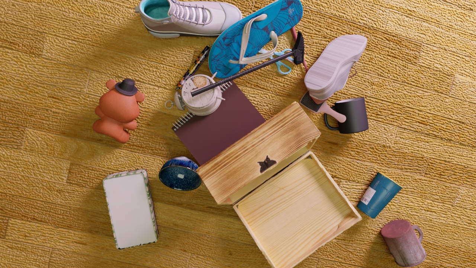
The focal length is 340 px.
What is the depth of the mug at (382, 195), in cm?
98.3
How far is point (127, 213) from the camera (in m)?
0.90
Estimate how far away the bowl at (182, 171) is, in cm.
91.3
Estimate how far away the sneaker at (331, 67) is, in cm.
92.7
